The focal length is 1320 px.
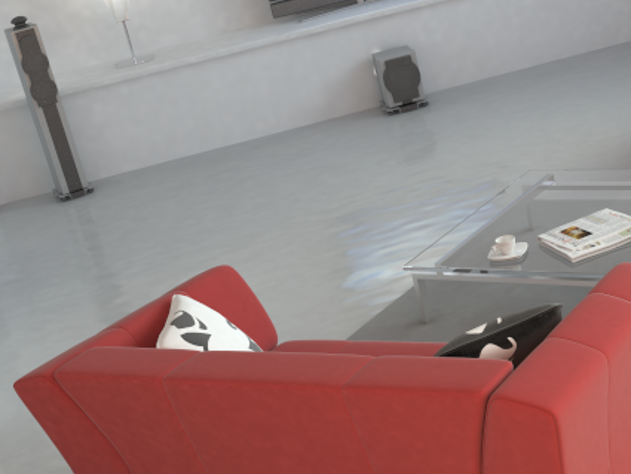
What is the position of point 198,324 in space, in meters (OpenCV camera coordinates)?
(-0.36, 0.27, 4.19)

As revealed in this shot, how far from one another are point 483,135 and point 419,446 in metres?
4.69

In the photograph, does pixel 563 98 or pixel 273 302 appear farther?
pixel 563 98

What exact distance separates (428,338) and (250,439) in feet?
5.72

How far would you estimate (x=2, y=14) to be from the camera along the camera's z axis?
30.3 feet

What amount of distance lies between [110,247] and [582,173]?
2.89 m

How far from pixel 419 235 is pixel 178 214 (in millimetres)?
1859

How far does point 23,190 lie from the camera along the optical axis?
29.5ft

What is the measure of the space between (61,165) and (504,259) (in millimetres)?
4291

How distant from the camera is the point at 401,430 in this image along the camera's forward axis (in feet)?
11.0

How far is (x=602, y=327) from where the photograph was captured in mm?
3425

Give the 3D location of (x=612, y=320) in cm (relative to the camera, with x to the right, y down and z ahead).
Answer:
(79, 22, 347)

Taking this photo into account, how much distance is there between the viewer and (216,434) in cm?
374

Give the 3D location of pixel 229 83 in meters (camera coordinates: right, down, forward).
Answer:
(-0.57, -1.02, 8.95)

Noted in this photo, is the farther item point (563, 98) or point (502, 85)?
point (502, 85)

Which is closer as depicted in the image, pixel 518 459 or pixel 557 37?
pixel 518 459

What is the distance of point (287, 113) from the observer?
9.06 m

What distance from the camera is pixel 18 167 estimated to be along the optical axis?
895cm

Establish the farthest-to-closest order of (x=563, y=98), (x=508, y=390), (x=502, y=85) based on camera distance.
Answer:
(x=502, y=85), (x=563, y=98), (x=508, y=390)

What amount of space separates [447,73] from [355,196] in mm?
2135

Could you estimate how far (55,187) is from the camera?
9.02m

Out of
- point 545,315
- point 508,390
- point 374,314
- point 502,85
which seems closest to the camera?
point 508,390

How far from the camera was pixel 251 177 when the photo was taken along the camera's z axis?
819 centimetres
